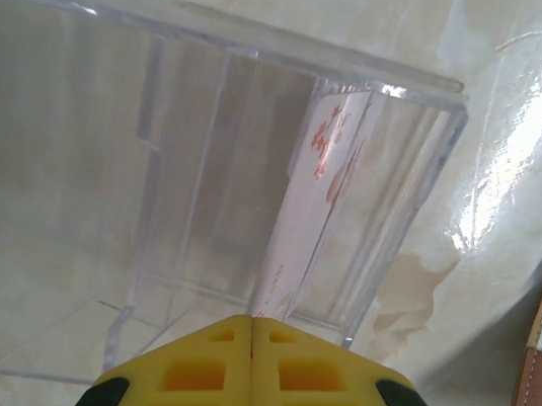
point (168, 201)-point (409, 100) closer to camera: point (409, 100)
the tray near (236, 27) depth (m): 0.12
point (82, 70) depth from viewpoint (m): 0.13
nearer to lens (point (296, 72) / point (305, 308)): point (296, 72)
closest between point (433, 87) and point (68, 314): point (433, 87)
